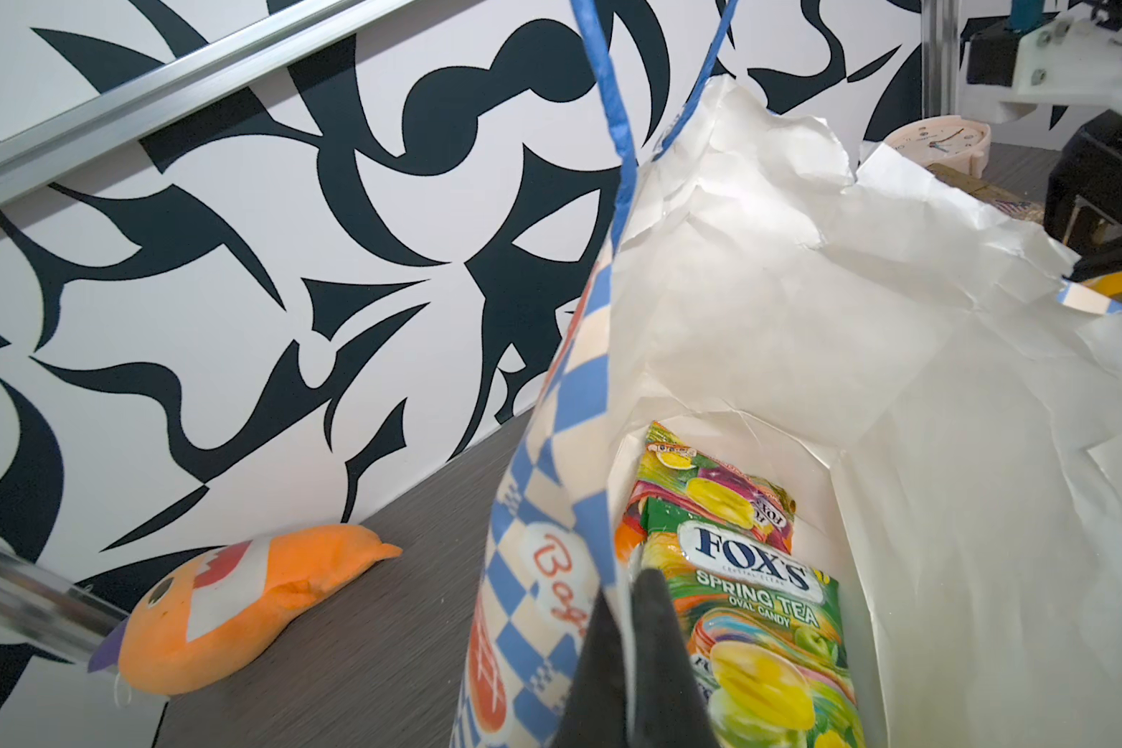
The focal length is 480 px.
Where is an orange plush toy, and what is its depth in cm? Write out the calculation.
Position in the image: (211, 615)
Endpoints: (205, 554), (269, 643)
Size in the image = √((269 − 205)² + (643 − 554)²) = 110 px
Real size ≈ 9.5 cm
Depth = focal length × real size / size in the image = 480 × 9.5 / 110 = 41.5 cm
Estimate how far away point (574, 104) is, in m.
0.520
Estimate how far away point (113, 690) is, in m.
0.473
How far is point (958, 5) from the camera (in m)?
0.657
